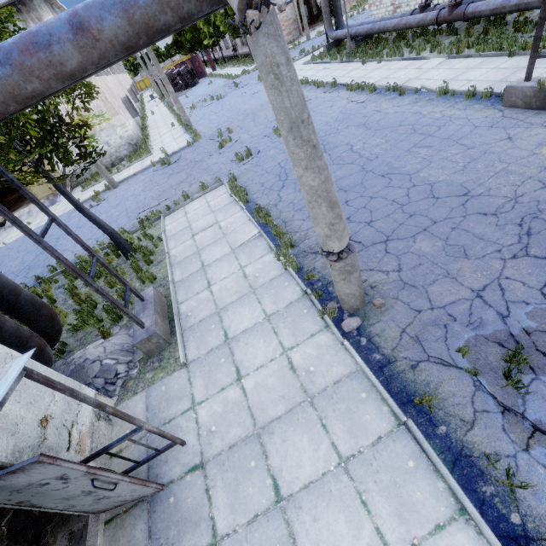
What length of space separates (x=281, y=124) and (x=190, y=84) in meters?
49.4

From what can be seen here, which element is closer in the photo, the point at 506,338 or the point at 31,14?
the point at 506,338

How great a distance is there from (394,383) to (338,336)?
1151 millimetres

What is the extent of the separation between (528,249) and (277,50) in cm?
538

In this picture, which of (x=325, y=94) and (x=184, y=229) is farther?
(x=325, y=94)

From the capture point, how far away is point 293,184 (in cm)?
973

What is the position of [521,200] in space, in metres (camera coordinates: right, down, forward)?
(5.23, -1.52, 5.75)

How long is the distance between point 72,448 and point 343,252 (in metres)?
5.52

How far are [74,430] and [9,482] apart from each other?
1.83 m

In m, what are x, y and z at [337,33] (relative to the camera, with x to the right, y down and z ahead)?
(5.06, -18.81, 21.45)

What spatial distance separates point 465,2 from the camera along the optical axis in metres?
13.8

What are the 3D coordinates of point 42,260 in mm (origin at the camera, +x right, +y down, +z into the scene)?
(-11451, -614, 13547)

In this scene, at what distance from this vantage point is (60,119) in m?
7.59

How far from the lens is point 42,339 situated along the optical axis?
5691 millimetres

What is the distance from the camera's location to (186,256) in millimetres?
8992

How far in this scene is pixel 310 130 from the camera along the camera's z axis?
135 inches

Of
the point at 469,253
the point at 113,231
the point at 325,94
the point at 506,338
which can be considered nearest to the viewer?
the point at 506,338

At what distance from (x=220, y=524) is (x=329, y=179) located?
16.6 feet

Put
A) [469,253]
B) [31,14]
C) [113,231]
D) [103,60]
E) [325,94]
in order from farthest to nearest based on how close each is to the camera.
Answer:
1. [31,14]
2. [325,94]
3. [113,231]
4. [469,253]
5. [103,60]

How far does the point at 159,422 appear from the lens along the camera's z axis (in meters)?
5.21

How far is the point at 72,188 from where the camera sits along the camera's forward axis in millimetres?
22328

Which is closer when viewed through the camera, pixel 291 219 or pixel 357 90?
pixel 291 219

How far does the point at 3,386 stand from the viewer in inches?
101
